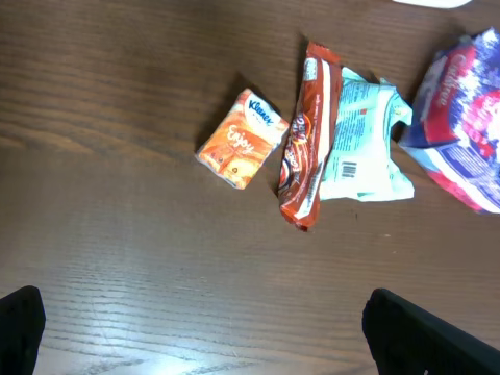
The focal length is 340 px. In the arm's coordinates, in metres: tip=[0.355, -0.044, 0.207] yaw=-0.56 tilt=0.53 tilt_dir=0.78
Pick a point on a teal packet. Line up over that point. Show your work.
Teal packet: at (364, 177)
Going straight down, the gripper lands at: (168, 238)
Error right in the picture ≈ 0.167 m
Error up in the picture ≈ 0.056 m
Picture right, in the arm's axes = (cos(yaw), sin(yaw)) = (cos(-0.56), sin(-0.56)) = (0.847, -0.531)
Picture up, in the arm's axes = (-sin(yaw), cos(yaw)) = (0.531, 0.847)
Move = error right × picture right + error up × picture up = 0.167 × (0.847, -0.531) + 0.056 × (0.531, 0.847) = (0.171, -0.041) m
New position = tip + move = (0.355, -0.044) + (0.171, -0.041) = (0.526, -0.085) m
Distance to move = √(0.171² + (-0.041)²) = 0.176 m
Lined up already (within 0.02 m)? 0.176 ≥ 0.02, so no
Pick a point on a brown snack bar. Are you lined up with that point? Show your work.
Brown snack bar: at (314, 124)
Going straight down, the gripper lands at: (168, 238)
Error right in the picture ≈ 0.124 m
Error up in the picture ≈ 0.103 m
Picture right, in the arm's axes = (cos(yaw), sin(yaw)) = (cos(-0.56), sin(-0.56)) = (0.847, -0.531)
Picture up, in the arm's axes = (-sin(yaw), cos(yaw)) = (0.531, 0.847)
Move = error right × picture right + error up × picture up = 0.124 × (0.847, -0.531) + 0.103 × (0.531, 0.847) = (0.160, 0.021) m
New position = tip + move = (0.355, -0.044) + (0.160, 0.021) = (0.515, -0.023) m
Distance to move = √(0.160² + 0.021²) = 0.161 m
Lined up (within 0.02 m)? 0.161 ≥ 0.02, so no
